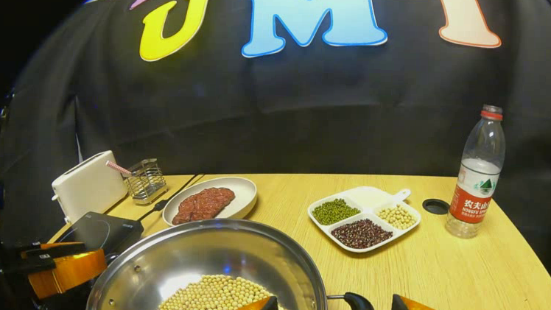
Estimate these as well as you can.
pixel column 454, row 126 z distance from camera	18 inches
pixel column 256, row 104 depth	24 inches
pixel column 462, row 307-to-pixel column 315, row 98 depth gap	16 inches
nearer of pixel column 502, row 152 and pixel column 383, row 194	pixel column 502, row 152
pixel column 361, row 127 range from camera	21 inches
